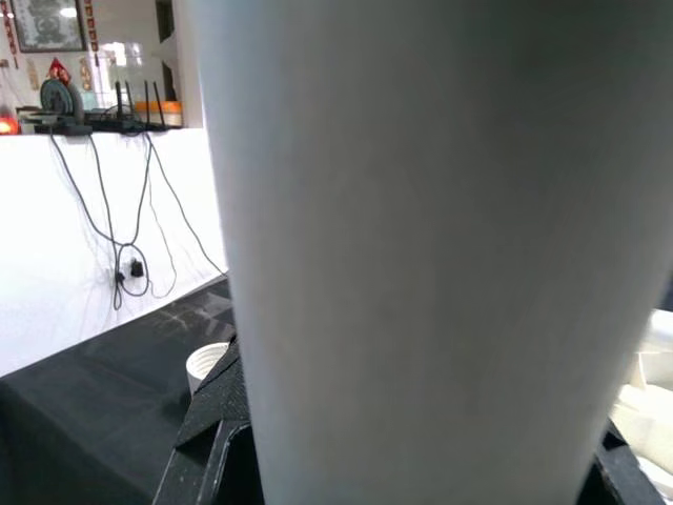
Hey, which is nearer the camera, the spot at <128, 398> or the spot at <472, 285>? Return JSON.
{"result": "spot at <472, 285>"}
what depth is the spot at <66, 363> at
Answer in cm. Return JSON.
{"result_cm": 41.3}
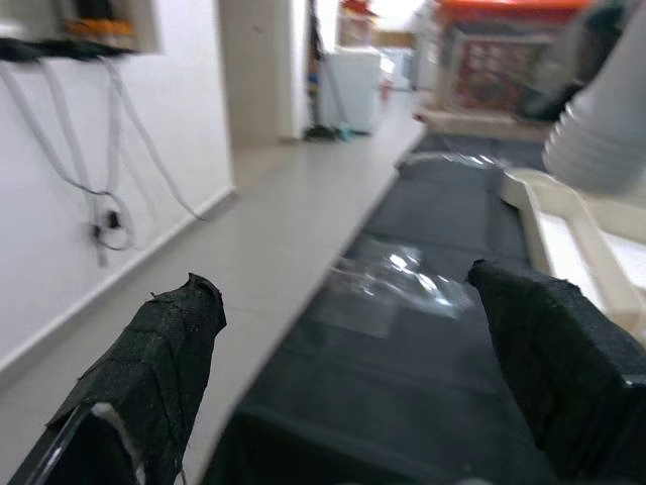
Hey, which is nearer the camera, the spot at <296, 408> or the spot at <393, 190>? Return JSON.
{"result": "spot at <296, 408>"}
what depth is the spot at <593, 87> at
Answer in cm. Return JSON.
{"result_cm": 18.2}
